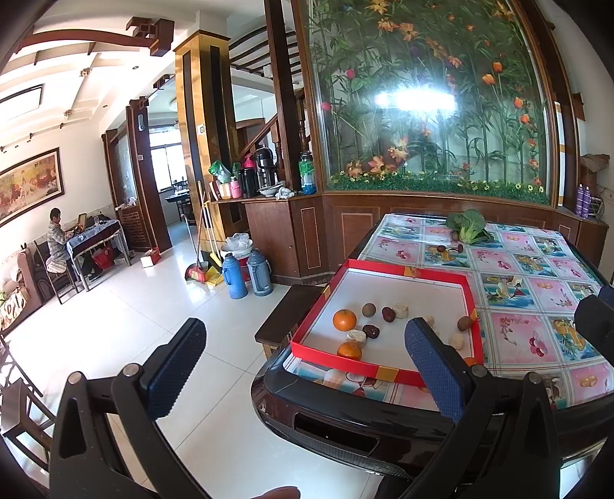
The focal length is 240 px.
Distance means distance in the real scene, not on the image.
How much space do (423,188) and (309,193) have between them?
31.74 inches

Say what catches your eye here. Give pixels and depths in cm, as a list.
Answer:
- red-rimmed white tray [403,273]: 45.7 cm
- wooden stool [286,311]: 84.6 cm

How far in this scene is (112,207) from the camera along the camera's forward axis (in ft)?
11.541

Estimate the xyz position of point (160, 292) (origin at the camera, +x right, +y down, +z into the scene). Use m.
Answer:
(-1.461, 0.403, 2.061)

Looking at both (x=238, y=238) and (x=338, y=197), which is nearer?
(x=338, y=197)

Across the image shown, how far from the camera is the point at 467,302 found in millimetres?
343

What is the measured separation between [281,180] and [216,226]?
2.590ft

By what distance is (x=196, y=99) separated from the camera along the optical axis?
1.686m

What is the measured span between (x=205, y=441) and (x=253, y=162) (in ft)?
6.630

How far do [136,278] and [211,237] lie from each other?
4.303 feet

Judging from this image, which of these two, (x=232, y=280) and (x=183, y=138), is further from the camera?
(x=183, y=138)

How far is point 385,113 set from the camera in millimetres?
1313

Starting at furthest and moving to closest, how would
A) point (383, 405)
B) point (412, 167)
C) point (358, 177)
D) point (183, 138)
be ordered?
1. point (183, 138)
2. point (358, 177)
3. point (412, 167)
4. point (383, 405)

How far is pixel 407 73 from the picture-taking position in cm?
111.3

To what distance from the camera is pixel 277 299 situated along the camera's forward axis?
5.901 ft

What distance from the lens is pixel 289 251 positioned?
1.807 m

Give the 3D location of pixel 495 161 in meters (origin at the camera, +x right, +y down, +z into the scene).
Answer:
(1.281, -0.617, 1.104)

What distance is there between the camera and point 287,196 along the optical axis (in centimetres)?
162.8
